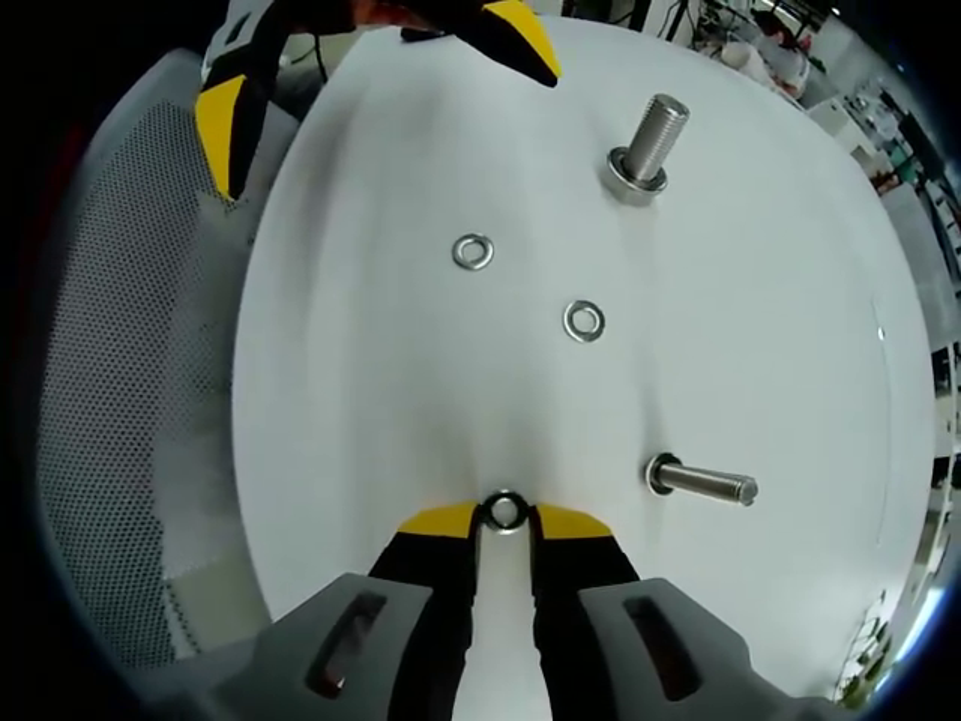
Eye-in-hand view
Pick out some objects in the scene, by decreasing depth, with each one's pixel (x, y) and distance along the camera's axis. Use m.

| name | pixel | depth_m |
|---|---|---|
| silver metal bolt | [635, 173] | 0.133 |
| silver metal bolt | [665, 473] | 0.114 |

